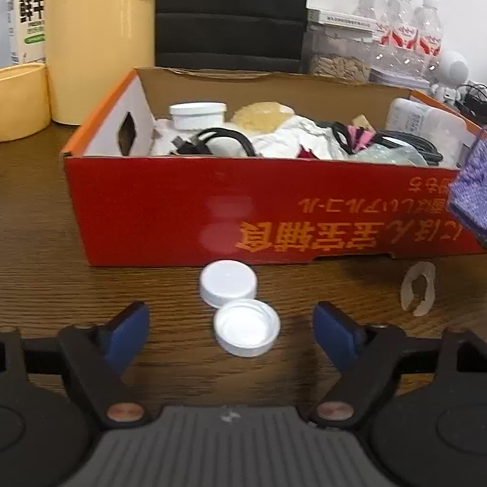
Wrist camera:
**Question:** Identify which is larger in the physical world, the yellow mug or the white bottle cap at (x=245, y=326).
**Answer:** The yellow mug

**Question:** Keeping the yellow mug where it is, which way must the white bottle cap at (x=245, y=326) be moved to reach it, right or left?
**Answer:** Left

**Question:** On the screen, which way vertically is the white bottle cap at (x=245, y=326) from the yellow mug? Up or down?
**Answer:** Down

**Question:** From the camera's viewpoint, does the white bottle cap at (x=245, y=326) sit closer or farther than the yellow mug?
**Answer:** Closer

